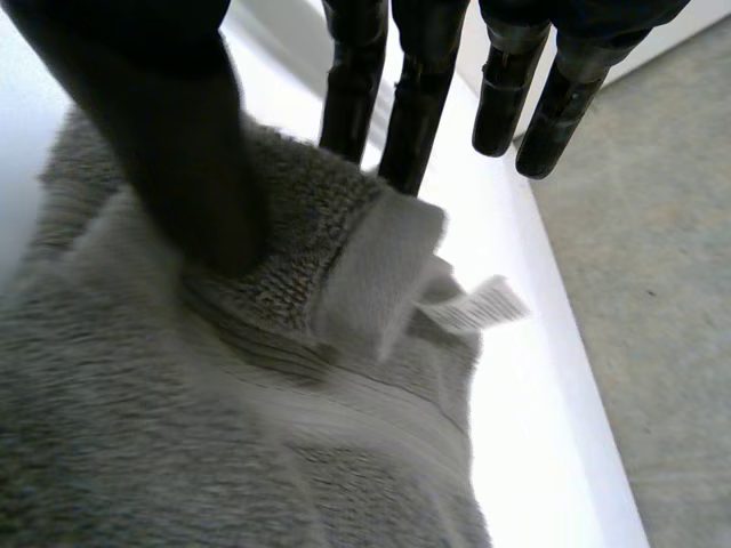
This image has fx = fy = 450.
(1) How far away does the point at [559, 389] sit from the point where this was shot in mm? Format: JSON
Solution: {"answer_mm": 465}
(2) How far away does the point at [691, 176] sit from the point where this was shot in mm? Format: JSON
Solution: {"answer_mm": 600}
(3) How far away does the point at [695, 187] sit from the point where this was shot in mm? Format: JSON
Solution: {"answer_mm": 591}
(4) How far away does the point at [623, 478] sit from the point where this was shot in mm? Format: JSON
Solution: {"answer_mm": 507}
